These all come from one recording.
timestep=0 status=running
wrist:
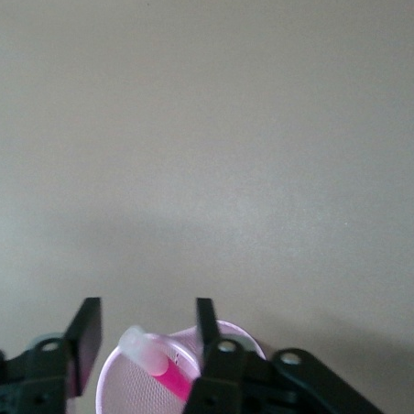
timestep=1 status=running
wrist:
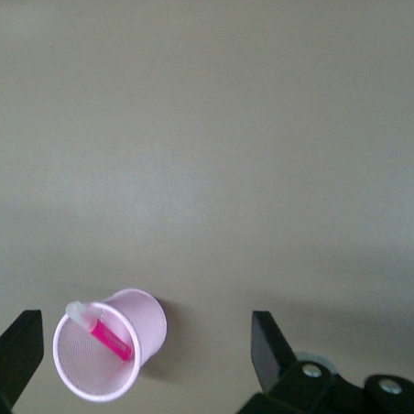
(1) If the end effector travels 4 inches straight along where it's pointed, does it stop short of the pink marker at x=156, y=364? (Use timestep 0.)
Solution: no
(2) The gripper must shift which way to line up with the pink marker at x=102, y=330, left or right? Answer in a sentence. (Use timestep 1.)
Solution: That's left.
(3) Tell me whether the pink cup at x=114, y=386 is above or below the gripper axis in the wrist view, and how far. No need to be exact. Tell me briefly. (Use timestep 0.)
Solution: Just 3 inches down.
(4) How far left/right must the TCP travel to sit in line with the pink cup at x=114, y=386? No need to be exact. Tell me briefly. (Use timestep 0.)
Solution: 1 inch left.
